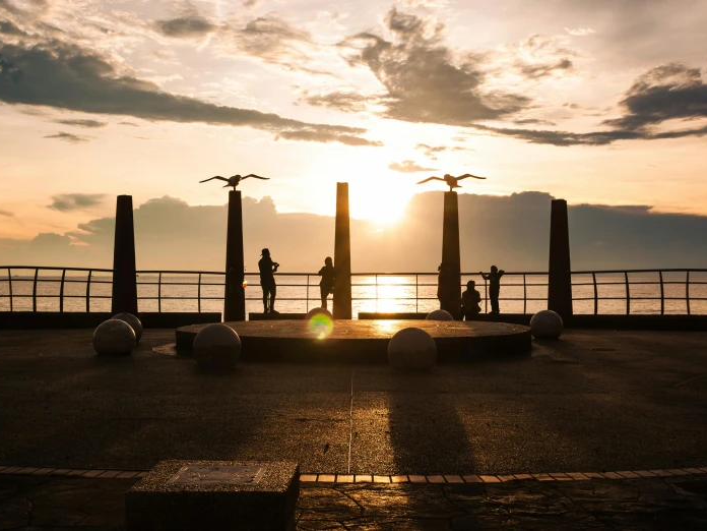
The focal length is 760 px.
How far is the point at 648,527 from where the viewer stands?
16.5 feet

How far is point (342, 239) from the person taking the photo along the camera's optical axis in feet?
85.5

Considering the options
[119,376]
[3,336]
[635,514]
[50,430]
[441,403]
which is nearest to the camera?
[635,514]

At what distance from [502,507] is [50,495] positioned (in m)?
3.37

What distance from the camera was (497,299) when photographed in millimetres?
24916

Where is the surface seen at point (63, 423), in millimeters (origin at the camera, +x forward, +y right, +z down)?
(8556, -3267, 1780)

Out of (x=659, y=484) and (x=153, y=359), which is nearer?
(x=659, y=484)

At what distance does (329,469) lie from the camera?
21.6 feet

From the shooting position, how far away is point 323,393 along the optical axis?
1075 cm

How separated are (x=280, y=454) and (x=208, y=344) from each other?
631 cm

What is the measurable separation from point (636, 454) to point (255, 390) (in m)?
5.57

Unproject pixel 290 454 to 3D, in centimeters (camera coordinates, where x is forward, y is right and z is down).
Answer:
(714, -60, 177)

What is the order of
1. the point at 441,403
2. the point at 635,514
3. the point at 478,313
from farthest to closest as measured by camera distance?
the point at 478,313 → the point at 441,403 → the point at 635,514

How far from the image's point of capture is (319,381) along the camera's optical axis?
11866mm

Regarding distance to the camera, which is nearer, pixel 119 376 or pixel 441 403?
pixel 441 403

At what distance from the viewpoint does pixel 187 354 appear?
15.7 metres

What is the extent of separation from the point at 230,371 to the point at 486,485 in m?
7.68

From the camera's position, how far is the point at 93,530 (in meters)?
4.97

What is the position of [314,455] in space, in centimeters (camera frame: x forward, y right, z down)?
(707, -36, 176)

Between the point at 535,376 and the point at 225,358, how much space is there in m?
5.28

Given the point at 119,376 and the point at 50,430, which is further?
the point at 119,376

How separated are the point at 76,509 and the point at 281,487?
6.07 ft

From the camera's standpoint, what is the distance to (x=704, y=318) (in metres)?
23.3
